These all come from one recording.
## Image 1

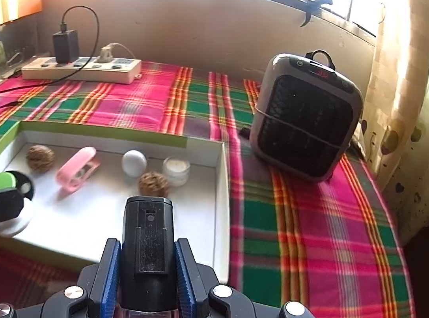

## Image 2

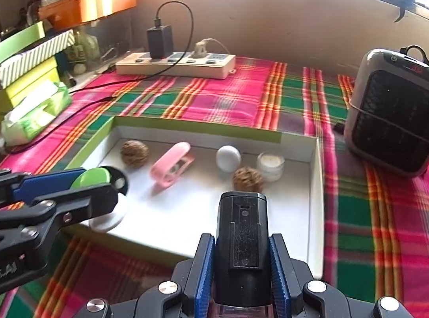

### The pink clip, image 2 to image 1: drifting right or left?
left

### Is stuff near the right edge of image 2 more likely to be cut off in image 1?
no

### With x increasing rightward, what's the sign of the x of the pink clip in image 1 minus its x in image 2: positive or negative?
negative

